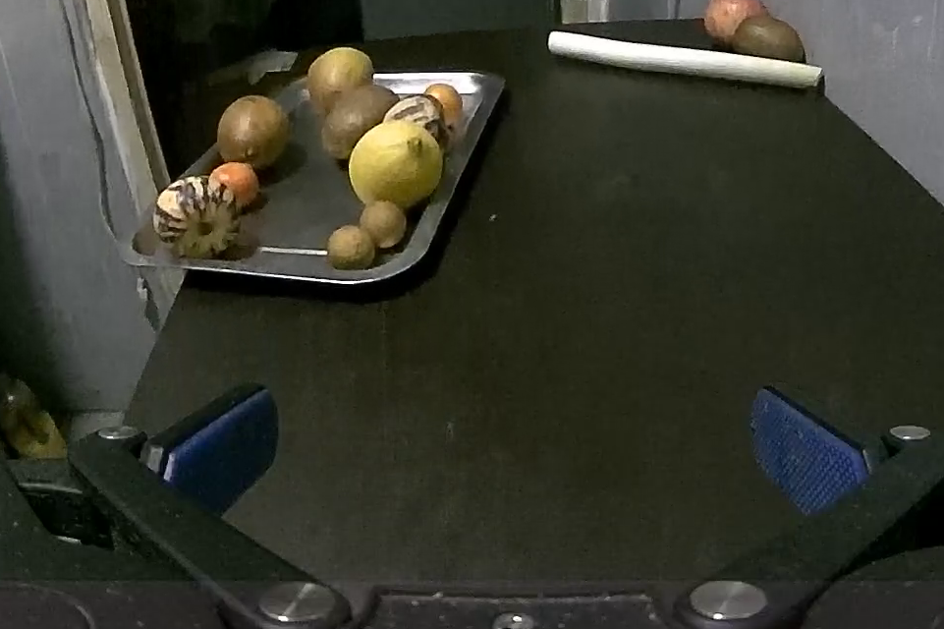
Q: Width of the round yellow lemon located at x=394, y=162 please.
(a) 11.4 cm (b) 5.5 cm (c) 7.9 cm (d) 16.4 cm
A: (b)
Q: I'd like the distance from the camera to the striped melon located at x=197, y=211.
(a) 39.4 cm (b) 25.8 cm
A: (a)
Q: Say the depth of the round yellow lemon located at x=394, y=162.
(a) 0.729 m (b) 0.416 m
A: (b)
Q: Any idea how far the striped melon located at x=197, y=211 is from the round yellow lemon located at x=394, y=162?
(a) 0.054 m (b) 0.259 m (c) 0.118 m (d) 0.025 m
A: (c)
